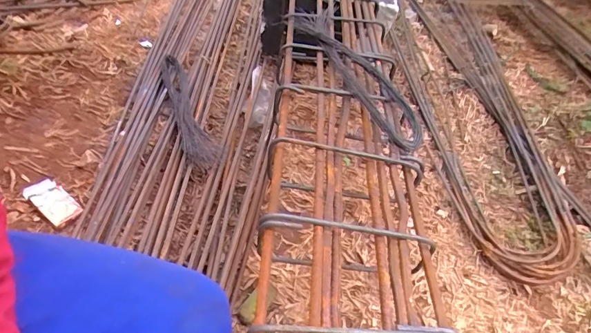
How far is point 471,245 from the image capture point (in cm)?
78.1

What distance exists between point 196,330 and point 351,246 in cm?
39.3

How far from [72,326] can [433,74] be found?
3.651 ft

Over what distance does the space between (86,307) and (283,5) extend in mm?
901

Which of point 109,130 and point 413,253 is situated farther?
point 109,130

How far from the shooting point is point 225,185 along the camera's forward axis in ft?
2.682

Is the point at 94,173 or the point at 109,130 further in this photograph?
the point at 109,130

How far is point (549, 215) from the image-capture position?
817mm

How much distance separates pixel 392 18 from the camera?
104.1 cm

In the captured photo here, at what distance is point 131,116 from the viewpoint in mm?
971

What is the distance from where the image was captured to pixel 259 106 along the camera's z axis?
3.381 ft

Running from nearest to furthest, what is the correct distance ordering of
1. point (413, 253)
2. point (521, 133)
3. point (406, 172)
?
point (406, 172) < point (413, 253) < point (521, 133)

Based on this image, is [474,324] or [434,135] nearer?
[474,324]

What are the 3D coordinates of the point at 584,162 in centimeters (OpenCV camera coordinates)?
(66.1, -1.0, 88.5)

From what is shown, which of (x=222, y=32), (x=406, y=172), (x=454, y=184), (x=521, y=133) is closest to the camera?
(x=406, y=172)

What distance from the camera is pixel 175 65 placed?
3.538 ft

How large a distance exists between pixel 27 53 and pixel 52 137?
0.321 metres

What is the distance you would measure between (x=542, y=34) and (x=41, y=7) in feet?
5.366

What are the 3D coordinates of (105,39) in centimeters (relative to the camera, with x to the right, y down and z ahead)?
(-58.1, -39.1, 118.6)

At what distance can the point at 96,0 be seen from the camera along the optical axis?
4.565 ft

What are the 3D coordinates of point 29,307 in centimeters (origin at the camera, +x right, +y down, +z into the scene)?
(-26.0, 13.7, 37.8)

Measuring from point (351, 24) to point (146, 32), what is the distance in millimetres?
726

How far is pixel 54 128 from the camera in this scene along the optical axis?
863 mm
